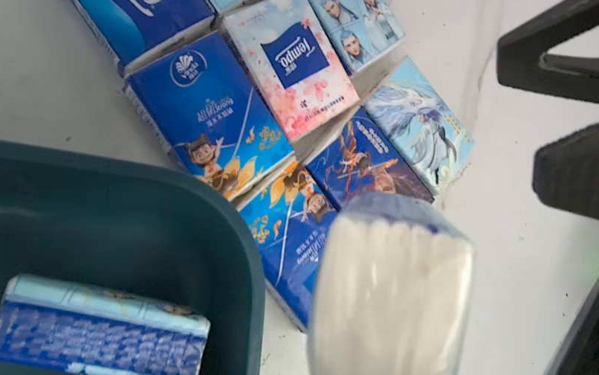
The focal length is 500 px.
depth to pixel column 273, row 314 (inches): 11.3
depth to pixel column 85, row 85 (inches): 10.3
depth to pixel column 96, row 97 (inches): 10.4
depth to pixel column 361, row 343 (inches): 3.2
